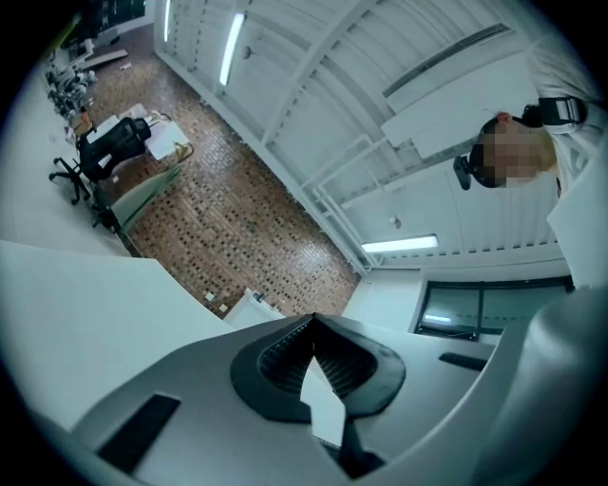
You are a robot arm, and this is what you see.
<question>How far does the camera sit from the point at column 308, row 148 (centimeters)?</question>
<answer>around 207.1 centimeters</answer>
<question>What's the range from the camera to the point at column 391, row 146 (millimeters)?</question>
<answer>around 1374 millimeters</answer>
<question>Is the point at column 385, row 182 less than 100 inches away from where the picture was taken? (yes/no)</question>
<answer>yes</answer>
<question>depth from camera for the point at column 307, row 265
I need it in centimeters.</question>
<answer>around 243.6 centimeters</answer>
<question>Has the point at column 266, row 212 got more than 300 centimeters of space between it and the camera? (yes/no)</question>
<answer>no</answer>
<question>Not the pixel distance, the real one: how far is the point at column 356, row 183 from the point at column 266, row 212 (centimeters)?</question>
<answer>around 146.6 centimeters</answer>
